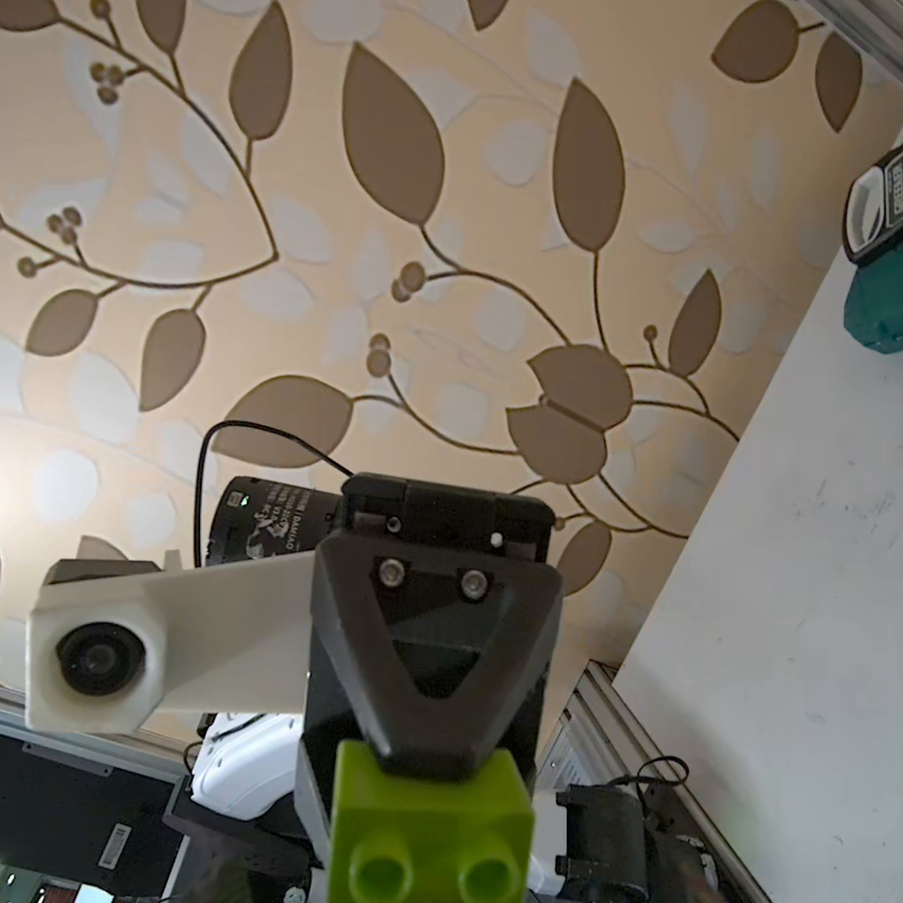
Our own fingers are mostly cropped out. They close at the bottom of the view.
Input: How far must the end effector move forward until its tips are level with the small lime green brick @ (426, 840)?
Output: 1 centimetre
